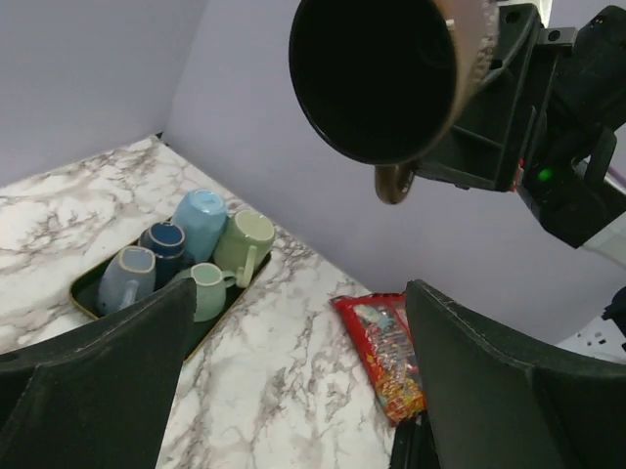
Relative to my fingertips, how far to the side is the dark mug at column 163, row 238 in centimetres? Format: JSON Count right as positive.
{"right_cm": -20.7}
